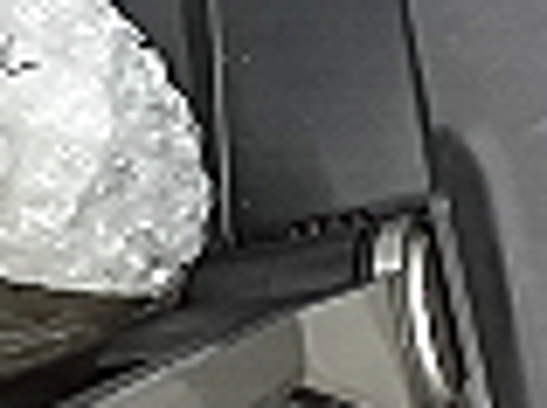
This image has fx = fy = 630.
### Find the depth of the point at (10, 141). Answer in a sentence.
Looking through the camera, the point at (10, 141) is about 31.0 cm away.

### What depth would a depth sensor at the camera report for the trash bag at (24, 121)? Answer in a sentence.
The camera is separated from the trash bag at (24, 121) by 31.4 cm.

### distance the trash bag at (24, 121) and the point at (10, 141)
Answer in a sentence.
The vector from the trash bag at (24, 121) to the point at (10, 141) has a length of 1.2 cm.

